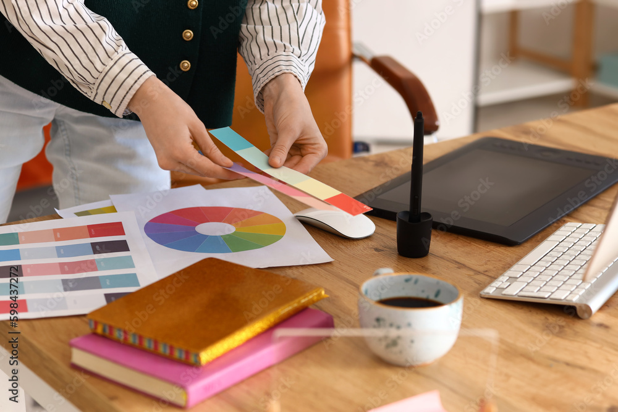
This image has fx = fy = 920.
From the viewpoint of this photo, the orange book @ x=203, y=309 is 81.1 cm away.
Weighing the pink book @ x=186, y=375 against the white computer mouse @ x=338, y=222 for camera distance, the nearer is the pink book.
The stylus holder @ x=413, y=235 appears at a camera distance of 98.5 cm.
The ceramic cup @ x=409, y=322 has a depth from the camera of 76.8 cm.
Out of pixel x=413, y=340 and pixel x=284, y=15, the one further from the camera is pixel x=284, y=15.
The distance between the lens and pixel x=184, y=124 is 101.1 cm.
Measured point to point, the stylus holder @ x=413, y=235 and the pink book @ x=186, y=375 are 33.2 cm apart.
